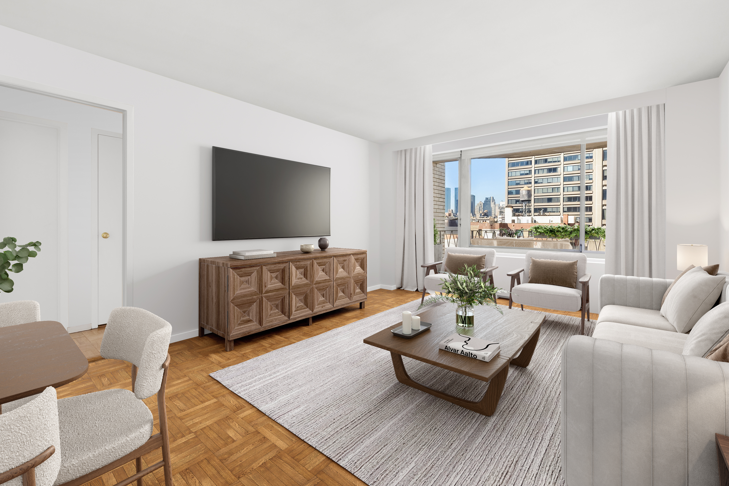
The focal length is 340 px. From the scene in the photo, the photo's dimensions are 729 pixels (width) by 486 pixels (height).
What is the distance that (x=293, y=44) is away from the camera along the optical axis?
2.64 metres

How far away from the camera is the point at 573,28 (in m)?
2.46

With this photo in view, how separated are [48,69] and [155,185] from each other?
1135mm

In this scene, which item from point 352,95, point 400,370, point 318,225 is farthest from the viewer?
point 318,225

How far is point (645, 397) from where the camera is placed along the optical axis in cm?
137

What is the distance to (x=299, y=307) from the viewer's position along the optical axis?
3892 millimetres

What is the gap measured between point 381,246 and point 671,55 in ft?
14.0

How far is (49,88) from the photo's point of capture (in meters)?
2.55

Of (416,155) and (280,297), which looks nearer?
(280,297)

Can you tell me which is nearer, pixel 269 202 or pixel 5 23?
pixel 5 23

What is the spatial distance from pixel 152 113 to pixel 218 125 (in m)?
0.66

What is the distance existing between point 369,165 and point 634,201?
12.0 ft

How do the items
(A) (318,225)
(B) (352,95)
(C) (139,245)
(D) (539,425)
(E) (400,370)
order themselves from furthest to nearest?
(A) (318,225), (B) (352,95), (C) (139,245), (E) (400,370), (D) (539,425)

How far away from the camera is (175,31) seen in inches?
95.6

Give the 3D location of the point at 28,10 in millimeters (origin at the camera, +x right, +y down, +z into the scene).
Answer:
(-2251, -1555, 2155)

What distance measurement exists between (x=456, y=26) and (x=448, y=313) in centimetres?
229

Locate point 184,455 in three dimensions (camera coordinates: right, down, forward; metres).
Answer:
(-0.94, 1.10, 1.80)

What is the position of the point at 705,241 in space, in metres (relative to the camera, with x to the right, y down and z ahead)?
(3.45, -0.03, 3.65)

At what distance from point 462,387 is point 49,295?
13.2 ft

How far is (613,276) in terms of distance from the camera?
3.31m

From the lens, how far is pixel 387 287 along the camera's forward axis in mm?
6080

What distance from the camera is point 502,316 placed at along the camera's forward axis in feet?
9.75

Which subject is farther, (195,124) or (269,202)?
(269,202)
